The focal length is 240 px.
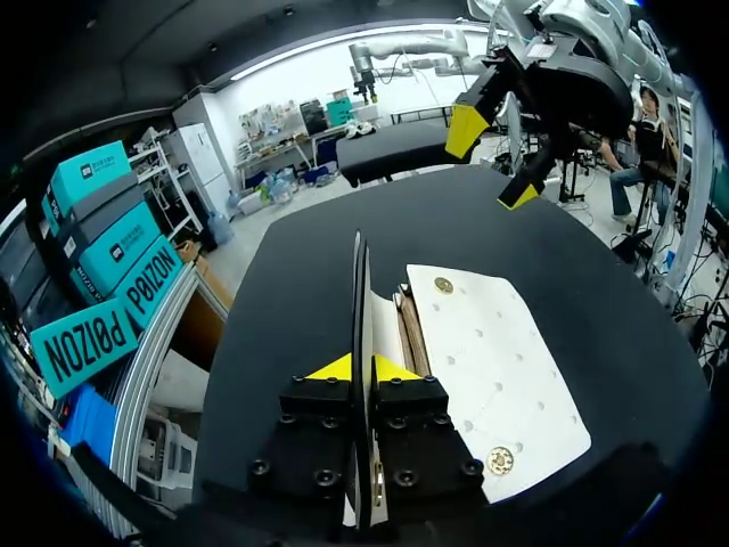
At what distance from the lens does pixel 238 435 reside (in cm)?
21.7

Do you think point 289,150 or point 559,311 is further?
point 289,150

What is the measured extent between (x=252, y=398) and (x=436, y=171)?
2.438ft

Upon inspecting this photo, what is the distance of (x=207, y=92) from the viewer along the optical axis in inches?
111.44

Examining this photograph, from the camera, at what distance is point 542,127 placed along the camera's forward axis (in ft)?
0.47

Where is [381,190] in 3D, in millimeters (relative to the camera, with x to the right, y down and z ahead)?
(49, -230, 661)

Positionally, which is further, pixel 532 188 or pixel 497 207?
pixel 497 207

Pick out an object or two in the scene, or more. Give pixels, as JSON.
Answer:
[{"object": "bag", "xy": [490, 365]}]

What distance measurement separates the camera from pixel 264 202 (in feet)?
11.61

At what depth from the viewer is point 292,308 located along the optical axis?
379 mm

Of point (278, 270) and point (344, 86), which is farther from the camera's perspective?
point (344, 86)

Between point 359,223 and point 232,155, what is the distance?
180.26 inches

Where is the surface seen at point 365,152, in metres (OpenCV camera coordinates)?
(0.006, -0.625, 1.154)

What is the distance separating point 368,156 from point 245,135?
4.18 metres

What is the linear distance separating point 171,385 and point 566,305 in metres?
1.30

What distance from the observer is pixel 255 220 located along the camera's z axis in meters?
3.31

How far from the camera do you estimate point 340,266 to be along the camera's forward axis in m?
0.43

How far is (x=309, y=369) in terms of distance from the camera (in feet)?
0.91
